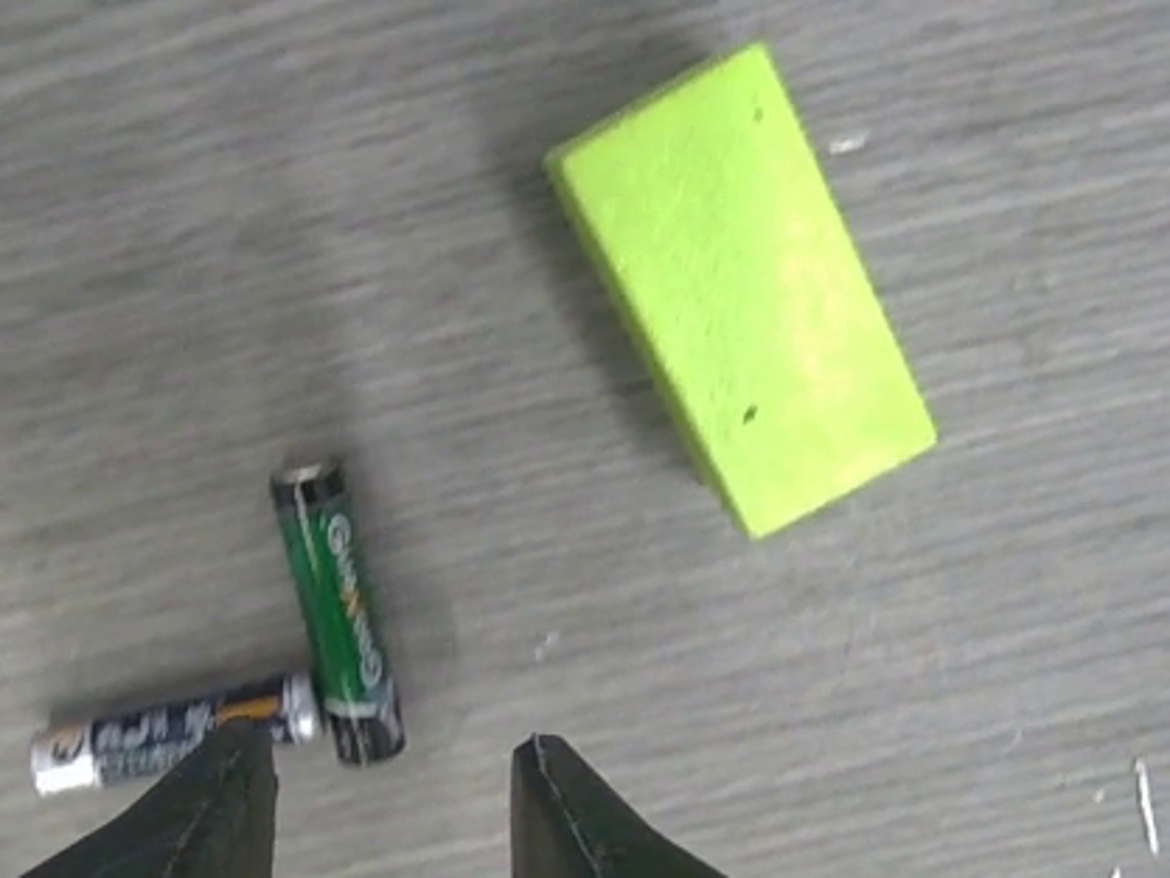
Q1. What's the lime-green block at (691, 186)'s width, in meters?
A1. Somewhere near 0.025 m.

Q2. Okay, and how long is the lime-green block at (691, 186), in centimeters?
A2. around 5.0 cm

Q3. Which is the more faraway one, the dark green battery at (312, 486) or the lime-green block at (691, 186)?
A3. The dark green battery is further away.

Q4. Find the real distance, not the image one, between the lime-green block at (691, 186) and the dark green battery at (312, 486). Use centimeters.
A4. I'd say 6.0 cm.

